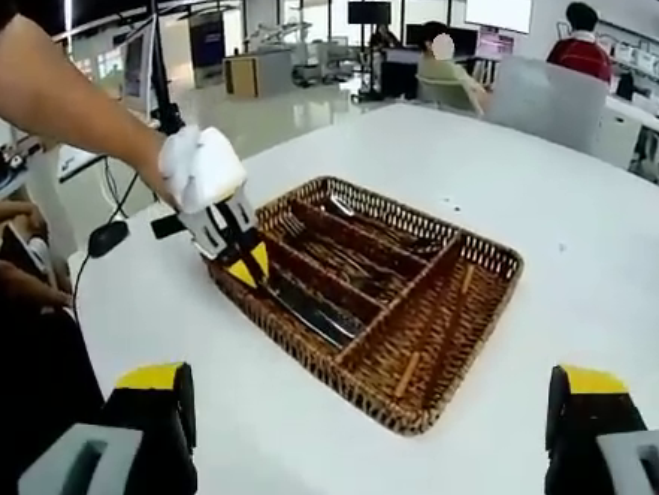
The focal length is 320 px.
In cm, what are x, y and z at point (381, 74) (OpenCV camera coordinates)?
(73.7, -262.2, 421.5)

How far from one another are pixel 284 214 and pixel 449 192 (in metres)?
0.313

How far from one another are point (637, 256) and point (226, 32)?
7326 millimetres

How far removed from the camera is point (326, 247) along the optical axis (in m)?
0.451

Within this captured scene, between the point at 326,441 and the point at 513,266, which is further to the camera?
the point at 513,266

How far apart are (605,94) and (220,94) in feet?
20.007

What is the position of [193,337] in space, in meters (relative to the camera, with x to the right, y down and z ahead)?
(-0.169, 0.110, 0.352)

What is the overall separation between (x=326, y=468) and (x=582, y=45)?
7.752ft

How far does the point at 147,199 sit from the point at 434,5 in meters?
5.620

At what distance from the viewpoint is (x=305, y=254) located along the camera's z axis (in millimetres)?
444

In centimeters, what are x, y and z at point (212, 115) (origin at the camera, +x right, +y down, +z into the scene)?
(-179.7, -192.7, 422.1)

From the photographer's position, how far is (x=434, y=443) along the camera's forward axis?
9.36 inches

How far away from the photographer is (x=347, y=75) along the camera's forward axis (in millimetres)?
5089

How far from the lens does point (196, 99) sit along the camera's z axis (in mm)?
5245

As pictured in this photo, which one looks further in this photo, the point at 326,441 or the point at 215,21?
the point at 215,21

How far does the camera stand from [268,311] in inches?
12.47

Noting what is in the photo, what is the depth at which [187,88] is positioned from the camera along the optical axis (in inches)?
229.92

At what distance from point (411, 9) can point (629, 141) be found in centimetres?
477.7

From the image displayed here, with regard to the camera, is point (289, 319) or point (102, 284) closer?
point (289, 319)

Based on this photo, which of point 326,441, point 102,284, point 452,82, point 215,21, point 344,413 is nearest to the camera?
point 326,441

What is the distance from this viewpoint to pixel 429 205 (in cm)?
53.8

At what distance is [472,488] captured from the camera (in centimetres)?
19.5

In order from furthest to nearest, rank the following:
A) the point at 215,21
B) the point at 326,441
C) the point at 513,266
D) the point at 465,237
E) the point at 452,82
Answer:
the point at 215,21 → the point at 452,82 → the point at 465,237 → the point at 513,266 → the point at 326,441
